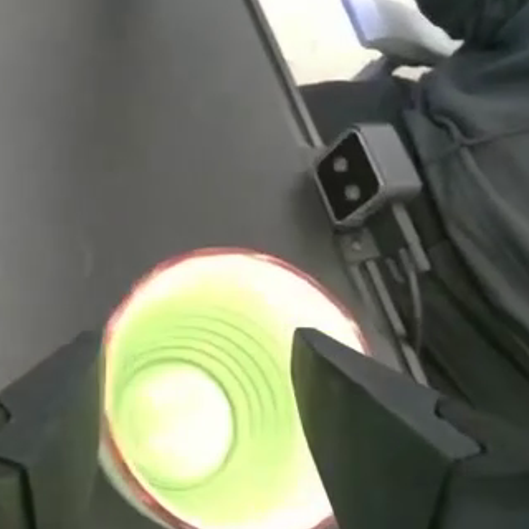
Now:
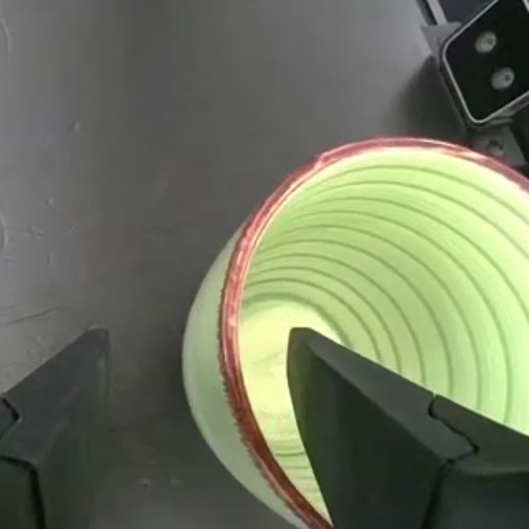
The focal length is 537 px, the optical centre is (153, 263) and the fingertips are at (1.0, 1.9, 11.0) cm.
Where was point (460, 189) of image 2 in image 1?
[279, 293]
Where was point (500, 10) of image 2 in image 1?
[347, 143]
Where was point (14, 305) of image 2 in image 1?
out of view
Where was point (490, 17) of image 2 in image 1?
[342, 146]
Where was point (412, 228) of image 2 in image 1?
[252, 320]
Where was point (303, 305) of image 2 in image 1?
[184, 374]
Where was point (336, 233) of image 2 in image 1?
[199, 321]
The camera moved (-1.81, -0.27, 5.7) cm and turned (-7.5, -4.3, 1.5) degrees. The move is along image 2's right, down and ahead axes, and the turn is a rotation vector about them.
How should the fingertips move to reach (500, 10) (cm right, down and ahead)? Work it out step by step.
Same point in image 1: (347, 143)
Lens distortion: small
Without the rotation = (347, 143) rotated by (7.5, 4.3, -1.5) degrees = (399, 55)
Disparity in x = 399 - 500 = -101 px
Pixels from centre = 399 - 153 = 246 px
Depth = (focal length * move right - pixels from centre * move ahead) / disparity = (537 * (-1.81) - 246 * 5.7) / (-101) = (-971.97 - 1402.2) / (-101) = -2374.17 / (-101) = 23.5 cm
Right of the camera: about 15.4 cm
Down from the camera: about -11.2 cm
Offset = (right, down, depth) - fingertips = (15.4, -11.2, 23.5) - (1.0, 1.9, 11.0) = (14.4, -13.1, 12.5) cm
Between the fingers? no
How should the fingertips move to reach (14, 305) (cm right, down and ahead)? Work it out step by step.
Same point in image 1: out of view, so can't triangulate
Depth by eye: about 20.4 cm
Right of the camera = (x - centre x) * depth / focal length = (14 - 153) * 20.4 / 537 = -5.3 cm
Down from the camera = (y - centre y) * depth / focal length = (305 - 263) * 20.4 / 537 = 1.6 cm
Offset = (right, down, depth) - fingertips = (-5.3, 1.6, 20.4) - (1.0, 1.9, 11.0) = (-6.3, -0.3, 9.4) cm
Between the fingers? no
